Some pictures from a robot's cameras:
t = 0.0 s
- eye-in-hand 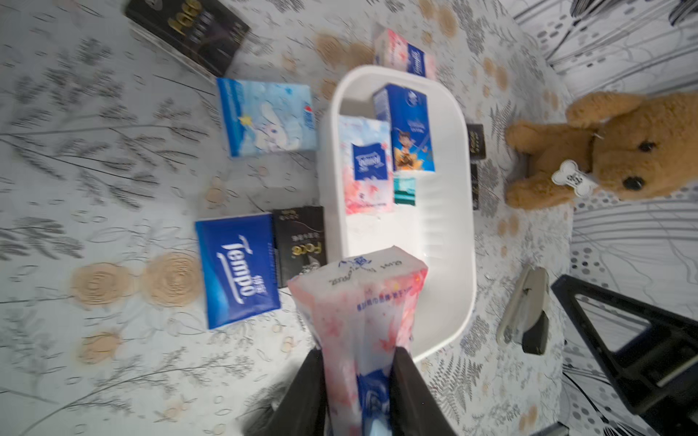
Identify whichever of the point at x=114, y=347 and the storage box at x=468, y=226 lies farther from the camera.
The storage box at x=468, y=226, I'd say.
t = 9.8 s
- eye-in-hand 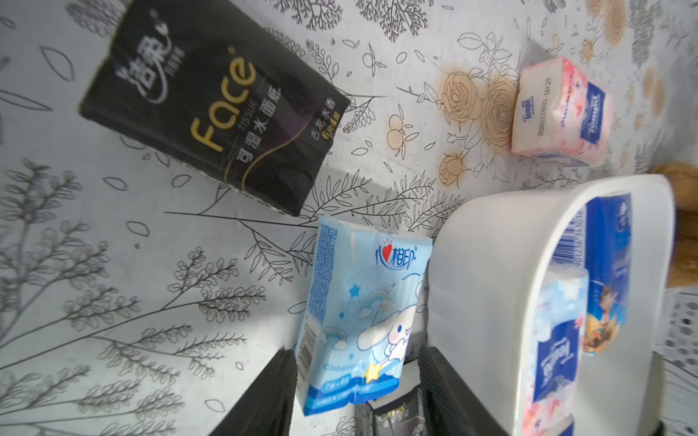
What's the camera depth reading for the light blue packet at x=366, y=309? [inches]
Depth: 3.9 inches.
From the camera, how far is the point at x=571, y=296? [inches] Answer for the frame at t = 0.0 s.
Approximately 7.2 inches.
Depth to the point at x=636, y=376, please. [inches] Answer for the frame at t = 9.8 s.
The point at x=636, y=376 sits about 6.9 inches away.
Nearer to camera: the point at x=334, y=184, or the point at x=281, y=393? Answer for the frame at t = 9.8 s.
The point at x=281, y=393 is nearer the lens.
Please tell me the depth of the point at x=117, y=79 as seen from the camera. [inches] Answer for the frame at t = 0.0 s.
Maybe 6.6 inches.
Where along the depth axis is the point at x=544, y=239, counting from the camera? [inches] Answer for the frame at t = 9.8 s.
It's roughly 3.5 inches from the lens.
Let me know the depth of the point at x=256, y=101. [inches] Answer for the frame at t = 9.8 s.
It's about 2.9 inches away.
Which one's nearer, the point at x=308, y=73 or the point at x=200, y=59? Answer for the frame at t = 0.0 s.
The point at x=200, y=59 is nearer the lens.
